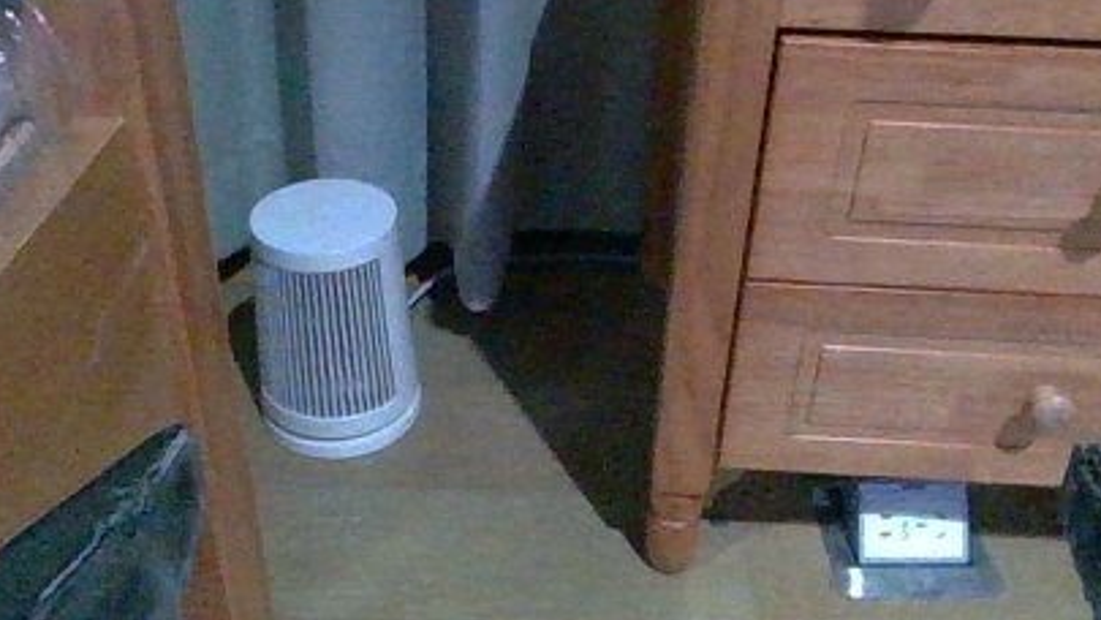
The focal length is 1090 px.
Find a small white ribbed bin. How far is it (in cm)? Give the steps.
Pixel: (338, 379)
Opposite edges: (312, 180), (349, 455)
Span in pixels = √((349 − 312)² + (455 − 180)²) = 277 px
Real span ≈ 22.5 cm
Depth = focal length × real span ÷ span in pixels = 1090 × 22.5 ÷ 277 = 88.5 cm
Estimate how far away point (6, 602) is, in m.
0.07
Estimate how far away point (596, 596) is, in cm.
77.3
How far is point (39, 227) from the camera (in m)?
0.38
